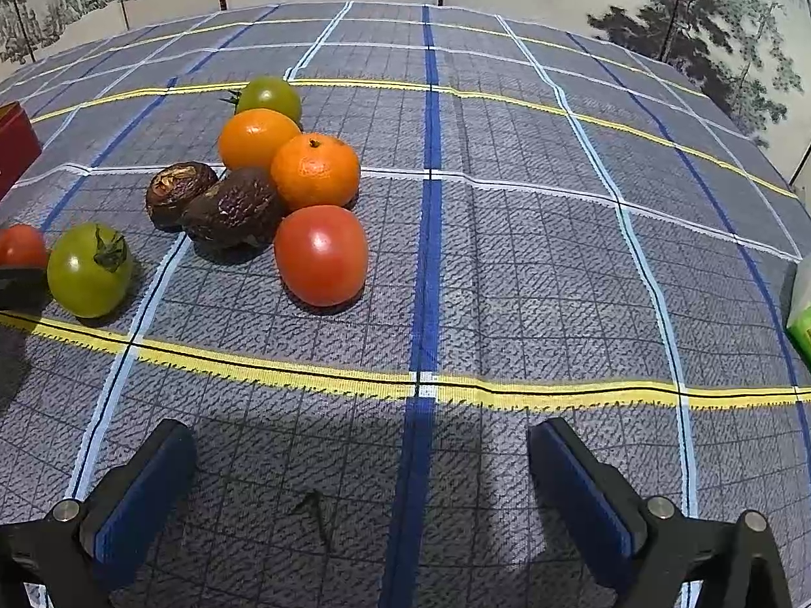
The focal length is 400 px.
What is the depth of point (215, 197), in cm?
13.9
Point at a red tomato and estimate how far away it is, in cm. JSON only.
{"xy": [319, 244], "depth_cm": 12.4}
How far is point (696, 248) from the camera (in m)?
0.163
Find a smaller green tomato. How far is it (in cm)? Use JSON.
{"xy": [90, 262], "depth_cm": 12.1}
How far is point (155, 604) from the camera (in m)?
0.080
